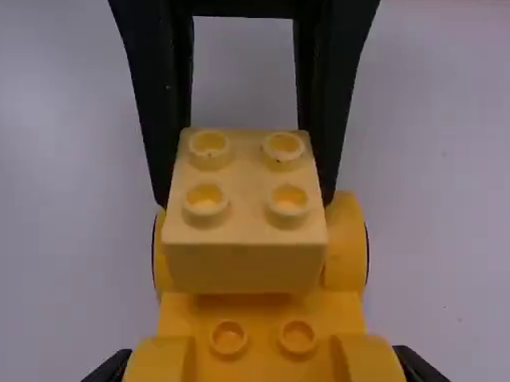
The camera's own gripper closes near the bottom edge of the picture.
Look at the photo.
The block located at <244, 230> within 0.61 in of the fingers' ends?
Answer:
no
